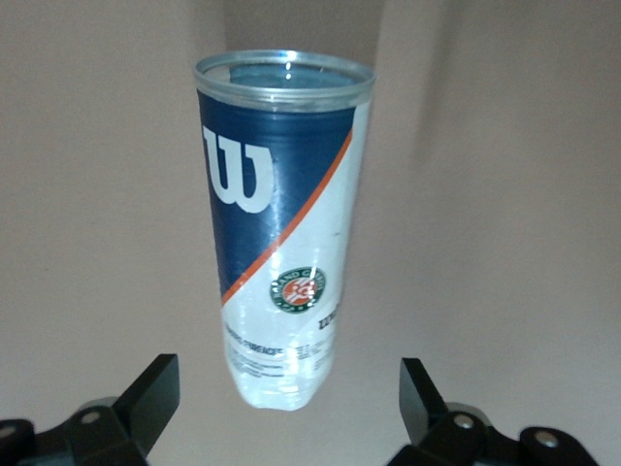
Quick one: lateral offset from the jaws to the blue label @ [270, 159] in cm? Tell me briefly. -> Roughly 0.6cm left for the blue label @ [270, 159].
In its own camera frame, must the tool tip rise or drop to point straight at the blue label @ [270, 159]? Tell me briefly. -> Nudge it up.
